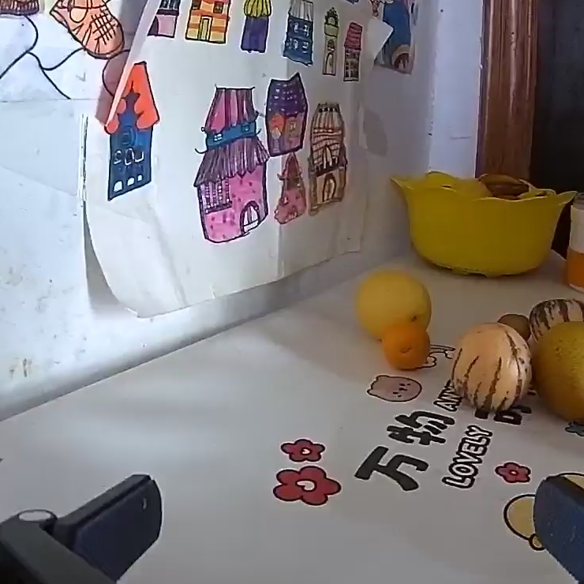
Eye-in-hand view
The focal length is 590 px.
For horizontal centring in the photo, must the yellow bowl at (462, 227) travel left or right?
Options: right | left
left

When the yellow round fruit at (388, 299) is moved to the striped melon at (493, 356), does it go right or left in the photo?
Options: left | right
right

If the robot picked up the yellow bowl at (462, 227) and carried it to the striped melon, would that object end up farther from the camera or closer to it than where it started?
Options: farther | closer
closer

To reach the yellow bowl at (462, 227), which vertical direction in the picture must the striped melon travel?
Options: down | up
up

